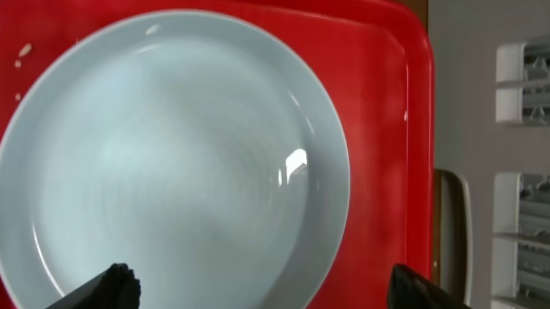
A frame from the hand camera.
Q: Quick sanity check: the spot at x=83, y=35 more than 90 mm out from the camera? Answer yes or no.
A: Yes
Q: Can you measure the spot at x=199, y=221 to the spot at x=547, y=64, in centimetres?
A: 25.0 cm
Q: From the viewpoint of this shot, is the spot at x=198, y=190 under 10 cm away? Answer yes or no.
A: No
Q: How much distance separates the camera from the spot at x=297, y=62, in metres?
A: 0.195 m
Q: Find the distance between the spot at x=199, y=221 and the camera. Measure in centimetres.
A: 18.9 cm
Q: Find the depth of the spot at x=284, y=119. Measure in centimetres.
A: 21.1 cm
